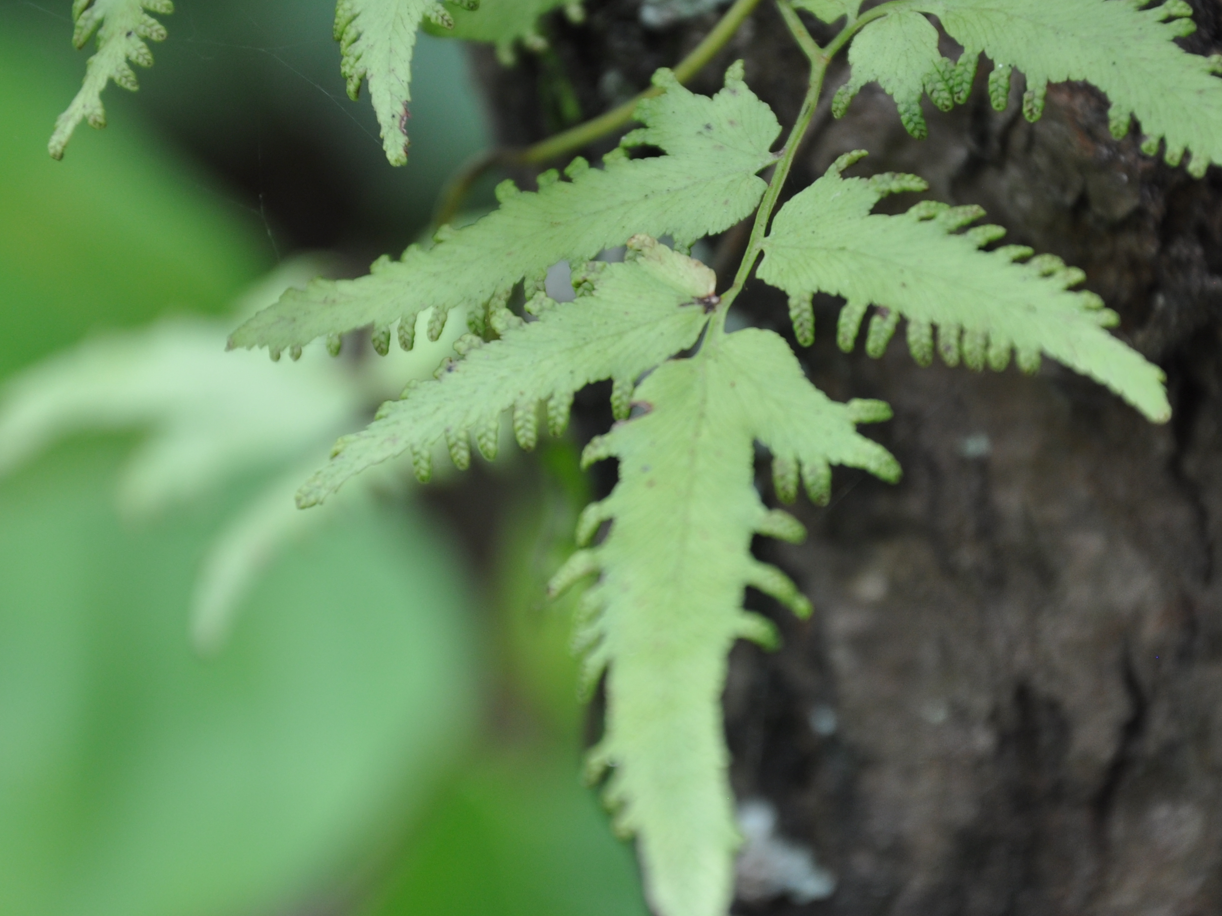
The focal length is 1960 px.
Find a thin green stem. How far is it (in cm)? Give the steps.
Pixel: (776, 186)
Edge pixels: (717, 333), (825, 58)
Size in the image = sqrt((825 - 717)**2 + (333 - 58)**2) = 295 px
Physical size ~ 2.6 cm
Distance = focal length * physical size / size in the image = 1960 * 2.6 / 295 = 17.3 cm
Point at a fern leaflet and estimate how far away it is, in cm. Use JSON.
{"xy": [691, 599], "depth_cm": 14.9}
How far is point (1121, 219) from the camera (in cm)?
17.9
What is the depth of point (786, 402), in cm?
15.8
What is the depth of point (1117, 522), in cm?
20.0
